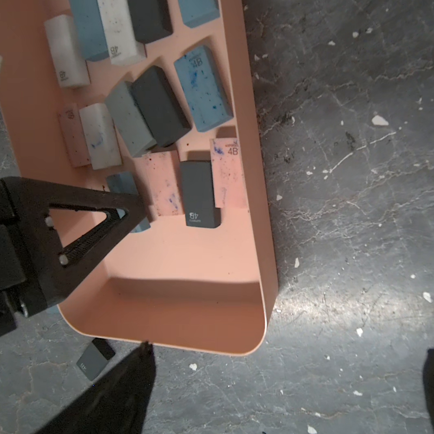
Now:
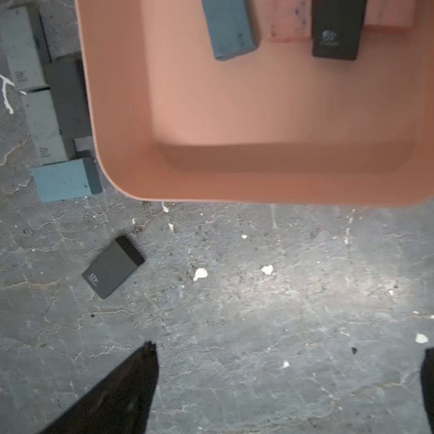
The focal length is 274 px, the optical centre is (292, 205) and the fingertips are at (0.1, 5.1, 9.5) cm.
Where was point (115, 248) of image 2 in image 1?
[93, 346]
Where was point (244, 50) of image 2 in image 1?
[145, 225]
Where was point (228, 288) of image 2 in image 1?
[170, 378]
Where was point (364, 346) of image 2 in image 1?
[271, 431]
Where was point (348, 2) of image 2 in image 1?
[200, 194]
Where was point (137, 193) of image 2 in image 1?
[88, 333]
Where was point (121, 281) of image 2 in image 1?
[100, 370]
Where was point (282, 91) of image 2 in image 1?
[177, 246]
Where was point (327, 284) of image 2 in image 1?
[235, 381]
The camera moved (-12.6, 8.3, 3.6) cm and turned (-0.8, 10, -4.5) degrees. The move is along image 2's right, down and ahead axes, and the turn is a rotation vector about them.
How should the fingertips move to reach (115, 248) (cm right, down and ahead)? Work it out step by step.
Match in image 1: (93, 346)
Lens distortion: small
With the camera's turn undone = (93, 346) rotated by (0.8, -10, 4.5) degrees = (-3, 344)
Parallax in x = -3 − 115 = -118 px
Pixels from centre = -3 − 292 = -295 px
Depth = (focal length × move right − pixels from centre × move ahead) ÷ parallax = (274 × (-12.6) − (-295) × 3.6) ÷ (-118) = (-3452.4 − (-1062)) ÷ (-118) = -2390.4 ÷ (-118) = 20.3 cm
Right of the camera ≈ -13.1 cm
Down from the camera ≈ 3.0 cm
From the fingertips = (right, down, depth) − fingertips = (-13.1, 3.0, 20.3) − (0.1, 5.1, 9.5) = (-13.2, -2.1, 10.8) cm
Is that point where the fingertips would close? no
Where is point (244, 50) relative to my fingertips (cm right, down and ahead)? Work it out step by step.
Match in image 1: (145, 225)
Lens distortion: small
With the camera's turn undone = (145, 225) rotated by (0.8, -10, 4.5) degrees = (75, 208)
Parallax in x = 75 − 244 = -169 px
Pixels from centre = 75 − 292 = -217 px
Depth = (focal length × move right − pixels from centre × move ahead) ÷ parallax = (274 × (-12.6) − (-217) × 3.6) ÷ (-169) = (-3452.4 − (-781.2)) ÷ (-169) = -2671.2 ÷ (-169) = 15.8 cm
Right of the camera ≈ -2.8 cm
Down from the camera ≈ -8.4 cm
From the fingertips = (right, down, depth) − fingertips = (-2.8, -8.4, 15.8) − (0.1, 5.1, 9.5) = (-2.9, -13.5, 6.3) cm
Is that point where the fingertips would close? no
